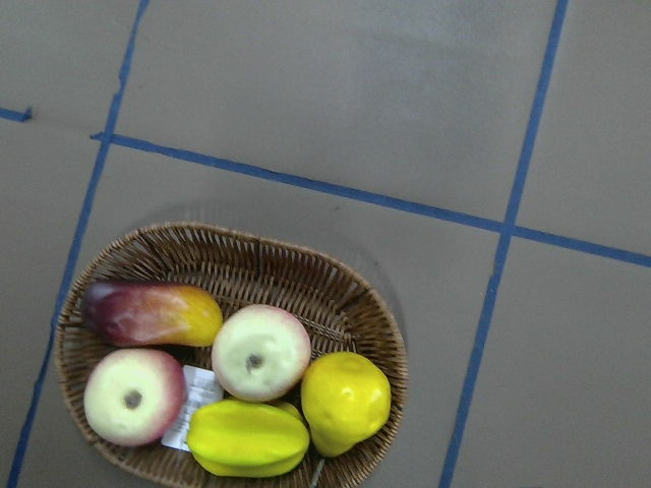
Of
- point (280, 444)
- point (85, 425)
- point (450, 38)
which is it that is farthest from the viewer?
point (450, 38)

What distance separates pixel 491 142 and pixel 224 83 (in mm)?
264

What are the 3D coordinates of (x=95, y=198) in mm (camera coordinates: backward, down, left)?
(-468, -44, 230)

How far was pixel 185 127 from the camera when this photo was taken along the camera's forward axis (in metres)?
0.464

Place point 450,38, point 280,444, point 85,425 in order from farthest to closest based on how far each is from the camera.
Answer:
point 450,38 → point 85,425 → point 280,444

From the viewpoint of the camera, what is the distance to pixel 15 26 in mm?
485

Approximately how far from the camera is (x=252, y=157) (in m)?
0.457

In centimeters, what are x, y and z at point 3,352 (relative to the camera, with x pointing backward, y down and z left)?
(-46.7, 11.0, 32.2)

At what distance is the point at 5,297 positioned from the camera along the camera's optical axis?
0.470 meters

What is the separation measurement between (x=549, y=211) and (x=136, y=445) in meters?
0.412

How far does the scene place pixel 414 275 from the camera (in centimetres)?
44.0

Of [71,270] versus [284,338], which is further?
[71,270]

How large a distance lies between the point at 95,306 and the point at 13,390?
0.524 ft

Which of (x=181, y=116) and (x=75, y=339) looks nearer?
(x=75, y=339)

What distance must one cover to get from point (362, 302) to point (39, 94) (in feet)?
1.278

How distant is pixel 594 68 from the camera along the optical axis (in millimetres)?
436

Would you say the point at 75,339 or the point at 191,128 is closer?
the point at 75,339

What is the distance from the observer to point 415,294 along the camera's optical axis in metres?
0.439

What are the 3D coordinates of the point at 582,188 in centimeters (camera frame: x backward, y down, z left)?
(-43.2, -5.0, -23.5)

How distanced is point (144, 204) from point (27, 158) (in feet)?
0.439

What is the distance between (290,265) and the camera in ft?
1.390

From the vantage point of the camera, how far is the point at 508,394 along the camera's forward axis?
429 millimetres

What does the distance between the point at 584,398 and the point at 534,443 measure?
0.200 ft
